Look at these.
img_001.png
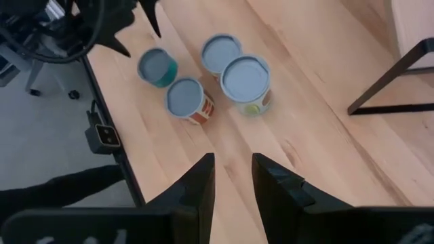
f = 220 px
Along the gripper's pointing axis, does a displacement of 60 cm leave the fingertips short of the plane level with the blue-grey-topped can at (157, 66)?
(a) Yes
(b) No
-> (b) No
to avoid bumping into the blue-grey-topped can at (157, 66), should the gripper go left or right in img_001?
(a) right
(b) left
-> (a) right
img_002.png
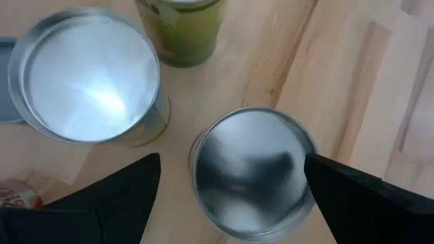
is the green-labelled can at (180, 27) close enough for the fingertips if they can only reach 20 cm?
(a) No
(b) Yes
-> (b) Yes
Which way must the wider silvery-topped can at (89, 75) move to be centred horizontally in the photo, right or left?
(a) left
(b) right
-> (b) right
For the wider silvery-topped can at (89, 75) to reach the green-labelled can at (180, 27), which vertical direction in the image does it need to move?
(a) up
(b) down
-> (a) up
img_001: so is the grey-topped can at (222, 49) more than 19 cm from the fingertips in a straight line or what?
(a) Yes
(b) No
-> (a) Yes
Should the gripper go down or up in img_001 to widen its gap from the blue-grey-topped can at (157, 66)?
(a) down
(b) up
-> (a) down
